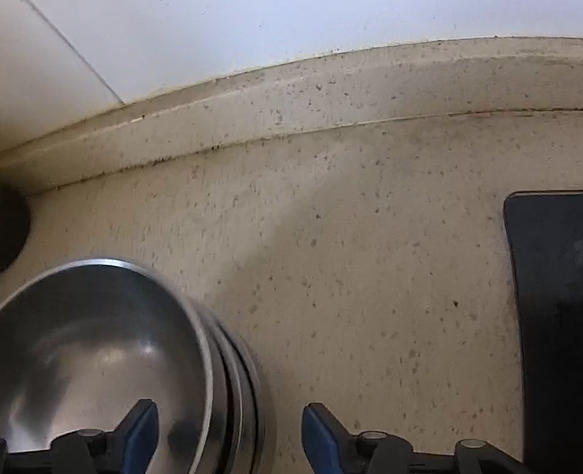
0.31 meters — is the spot at pixel (314, 194) closer than that to the camera? Write 1 for yes and 0 for no.
1
0.074 meters — is the spot at pixel (166, 349) closer than that to the camera? Write 1 for yes and 0 for no.
0
0.32 meters — is the spot at pixel (162, 107) closer than that to the camera? Write 1 for yes and 0 for no.
1
0.27 meters — is the spot at pixel (140, 377) closer than that to the camera? Write 1 for yes and 0 for no.
1
0.5 meters — is the spot at pixel (495, 135) closer than that to the camera? Write 1 for yes and 0 for no.
1
0.32 meters — is the spot at pixel (11, 371) closer than that to the camera? Write 1 for yes and 0 for no.
1
